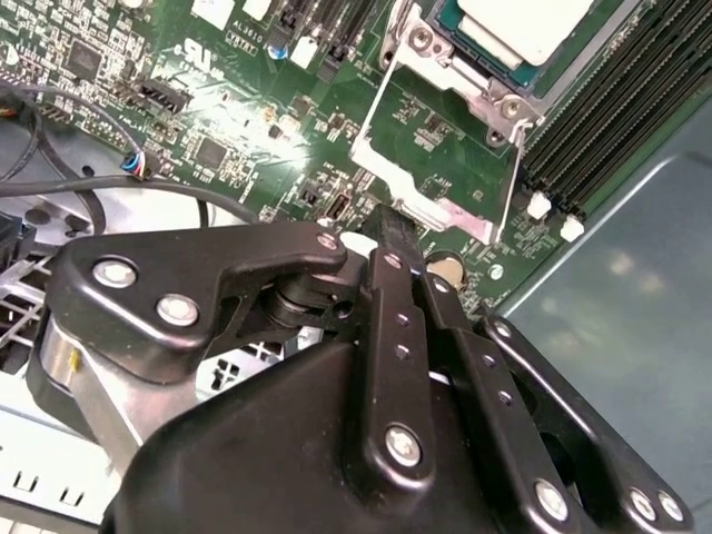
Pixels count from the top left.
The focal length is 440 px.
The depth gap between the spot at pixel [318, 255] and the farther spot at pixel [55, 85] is 0.072 meters.
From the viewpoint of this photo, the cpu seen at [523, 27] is 0.160 meters away.
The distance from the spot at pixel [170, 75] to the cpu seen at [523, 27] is 0.138 meters.
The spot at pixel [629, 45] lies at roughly 0.169 meters from the camera.
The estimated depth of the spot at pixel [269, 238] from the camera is 0.103 meters.
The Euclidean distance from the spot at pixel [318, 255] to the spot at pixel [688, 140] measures 0.172 meters.
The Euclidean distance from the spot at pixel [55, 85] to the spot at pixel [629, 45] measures 0.230 meters.
